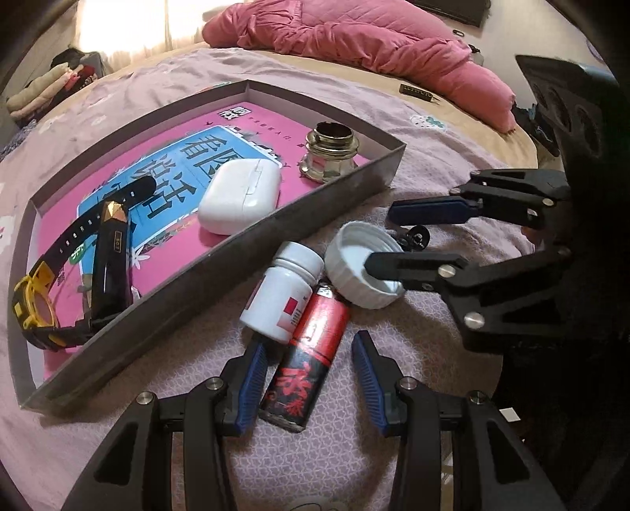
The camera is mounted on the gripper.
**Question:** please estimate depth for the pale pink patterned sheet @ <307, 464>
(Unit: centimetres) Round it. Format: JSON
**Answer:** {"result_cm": 8}

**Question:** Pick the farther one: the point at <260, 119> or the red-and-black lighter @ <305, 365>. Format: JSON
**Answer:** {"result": "point at <260, 119>"}

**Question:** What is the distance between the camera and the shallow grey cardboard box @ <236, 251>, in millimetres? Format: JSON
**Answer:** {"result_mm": 102}

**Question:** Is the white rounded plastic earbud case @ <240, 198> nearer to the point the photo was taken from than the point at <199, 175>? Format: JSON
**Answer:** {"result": true}

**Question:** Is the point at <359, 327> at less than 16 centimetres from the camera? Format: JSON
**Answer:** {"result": true}

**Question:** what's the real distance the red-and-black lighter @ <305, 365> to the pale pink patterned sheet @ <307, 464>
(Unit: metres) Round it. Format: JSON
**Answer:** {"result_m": 0.05}

